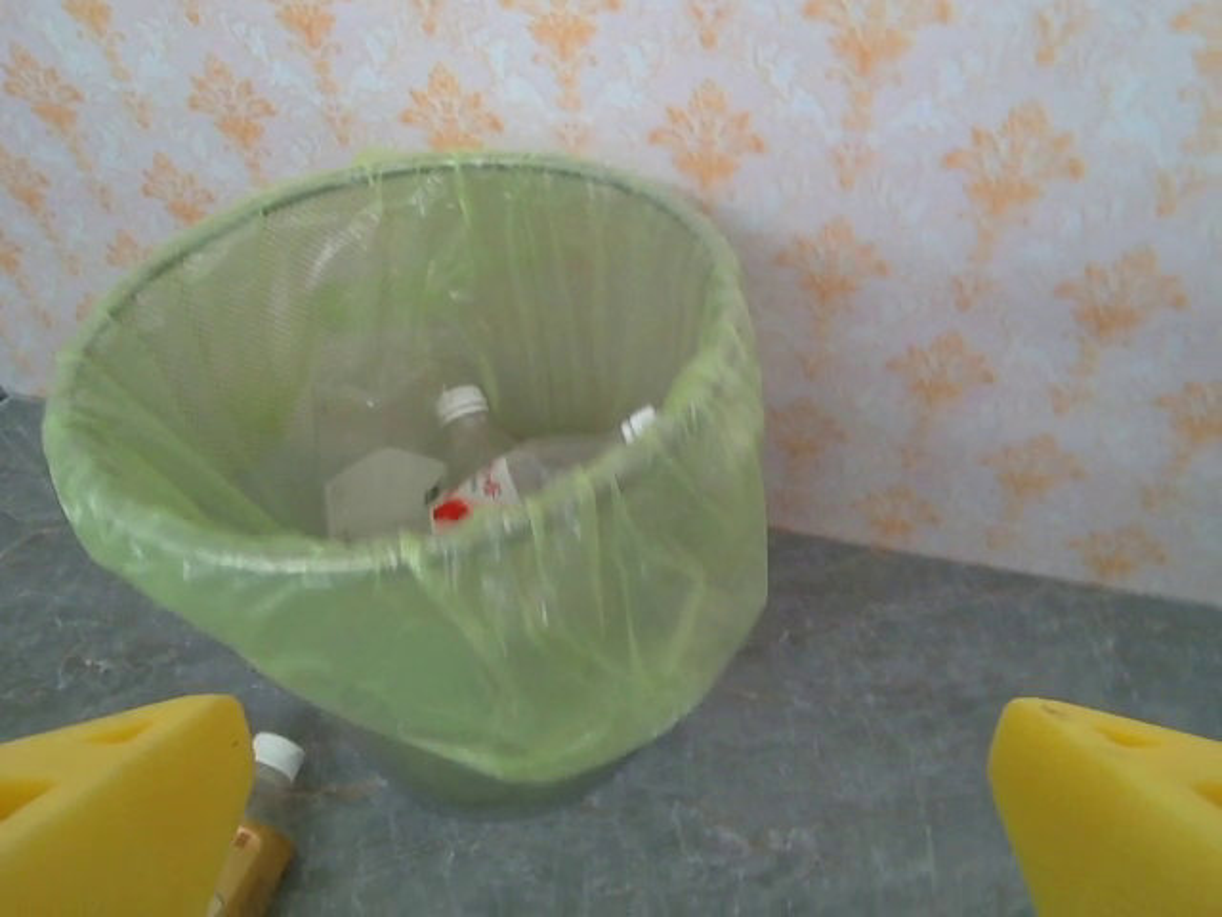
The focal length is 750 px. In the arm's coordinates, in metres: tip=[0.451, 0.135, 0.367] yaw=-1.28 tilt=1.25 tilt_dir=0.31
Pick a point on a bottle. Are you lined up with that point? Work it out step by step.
Bottle: at (260, 851)
Where the gripper would land if lowered vertically: below the image
Error right in the image ≈ -0.197 m
Error up in the image ≈ 0.083 m
Image right, in the arm's axes = (cos(yaw), sin(yaw)) = (cos(-1.28), sin(-1.28)) = (0.287, -0.958)
Image up, in the arm's axes = (-sin(yaw), cos(yaw)) = (0.958, 0.287)
Move = error right × image right + error up × image up = -0.197 × (0.287, -0.958) + 0.083 × (0.958, 0.287) = (0.023, 0.213) m
Goal = tip + move = (0.451, 0.135) + (0.023, 0.213) = (0.474, 0.348) m
Length of the move = √(0.023² + 0.213²) = 0.214 m
Lined up (within 0.02 m)? 0.214 ≥ 0.02, so no
